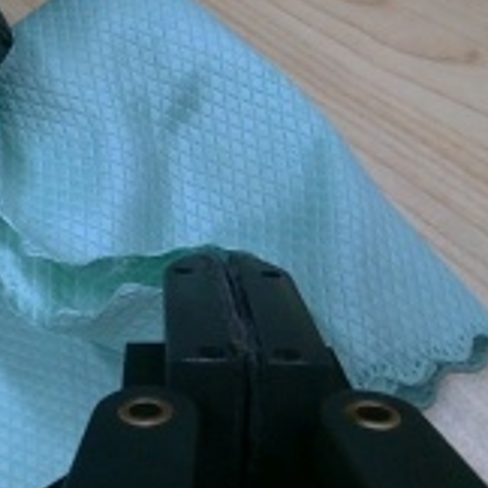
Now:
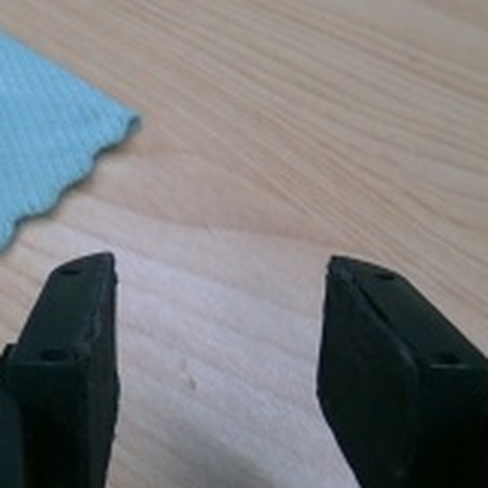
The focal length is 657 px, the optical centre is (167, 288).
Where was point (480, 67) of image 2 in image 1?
out of view
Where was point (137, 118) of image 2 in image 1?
hidden
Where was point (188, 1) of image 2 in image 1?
[464, 216]
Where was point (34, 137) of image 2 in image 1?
hidden
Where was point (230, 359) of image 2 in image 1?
out of view
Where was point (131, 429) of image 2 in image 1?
out of view
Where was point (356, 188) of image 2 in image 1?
out of view
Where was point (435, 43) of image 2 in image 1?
out of view
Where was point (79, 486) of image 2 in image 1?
on the gripper
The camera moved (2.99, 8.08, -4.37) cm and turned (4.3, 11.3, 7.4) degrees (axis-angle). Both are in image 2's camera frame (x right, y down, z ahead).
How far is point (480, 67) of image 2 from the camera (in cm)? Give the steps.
In image 1: out of view, so can't triangulate
Estimated depth: about 19.4 cm
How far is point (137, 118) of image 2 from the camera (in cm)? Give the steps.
In image 1: hidden, so can't triangulate
Estimated depth: about 18.2 cm
